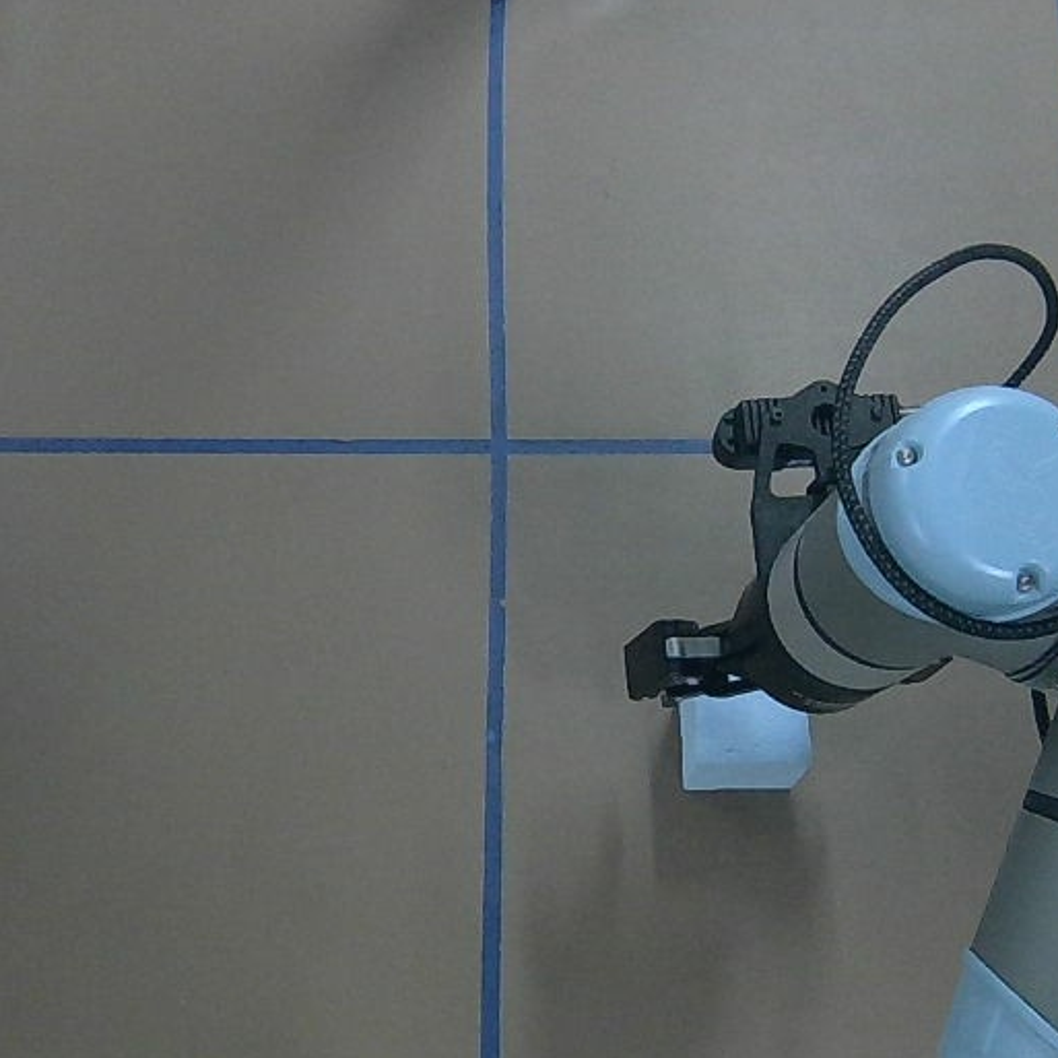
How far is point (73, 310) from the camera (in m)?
0.93
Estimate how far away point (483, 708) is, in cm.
83.6
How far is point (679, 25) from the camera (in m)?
1.02
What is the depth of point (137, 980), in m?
0.79
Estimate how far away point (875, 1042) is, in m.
0.78
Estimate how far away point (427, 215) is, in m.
0.97
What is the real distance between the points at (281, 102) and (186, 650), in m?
0.40
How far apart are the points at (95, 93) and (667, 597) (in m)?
0.53
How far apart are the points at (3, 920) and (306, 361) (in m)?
0.38
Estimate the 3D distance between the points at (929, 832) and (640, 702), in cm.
17.9
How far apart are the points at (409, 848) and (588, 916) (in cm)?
10.7
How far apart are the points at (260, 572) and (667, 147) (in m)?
0.41
